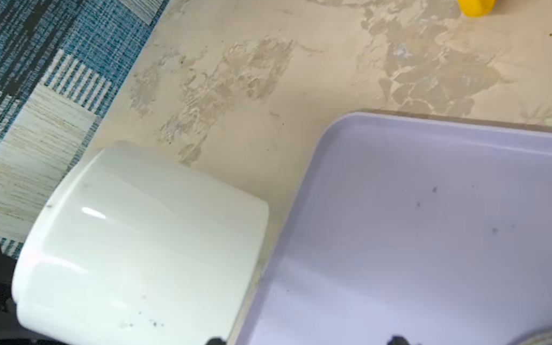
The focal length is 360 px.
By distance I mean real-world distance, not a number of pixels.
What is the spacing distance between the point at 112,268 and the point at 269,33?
38.2cm

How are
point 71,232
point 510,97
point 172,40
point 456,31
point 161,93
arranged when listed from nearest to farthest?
point 71,232 → point 510,97 → point 456,31 → point 161,93 → point 172,40

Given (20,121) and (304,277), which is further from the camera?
(20,121)

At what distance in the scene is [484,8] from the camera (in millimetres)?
241

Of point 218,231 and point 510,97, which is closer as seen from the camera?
point 218,231

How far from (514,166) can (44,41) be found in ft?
2.493

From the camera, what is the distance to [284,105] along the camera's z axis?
387 millimetres

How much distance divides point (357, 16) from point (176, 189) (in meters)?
0.294

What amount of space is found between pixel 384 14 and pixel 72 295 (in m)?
0.333

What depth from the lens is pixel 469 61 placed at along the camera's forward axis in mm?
268

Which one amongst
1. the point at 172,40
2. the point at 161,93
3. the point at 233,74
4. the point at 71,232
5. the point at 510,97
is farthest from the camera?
the point at 172,40

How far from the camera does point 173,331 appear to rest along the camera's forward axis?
0.478ft

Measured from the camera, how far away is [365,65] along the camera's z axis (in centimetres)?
33.5

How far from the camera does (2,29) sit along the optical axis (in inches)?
25.17

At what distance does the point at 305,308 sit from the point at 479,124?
17.9 cm

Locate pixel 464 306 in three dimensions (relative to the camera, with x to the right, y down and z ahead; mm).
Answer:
(112, 74, 209)

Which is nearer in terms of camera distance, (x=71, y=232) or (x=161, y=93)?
(x=71, y=232)

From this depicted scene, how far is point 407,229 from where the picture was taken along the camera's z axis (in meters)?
0.249

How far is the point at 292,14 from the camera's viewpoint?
1.463 feet

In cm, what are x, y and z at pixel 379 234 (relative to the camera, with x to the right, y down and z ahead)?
(7.7, 4.2, 26.1)

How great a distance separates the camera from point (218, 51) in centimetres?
52.7

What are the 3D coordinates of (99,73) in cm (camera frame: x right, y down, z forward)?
(-34.7, -18.6, 74.7)
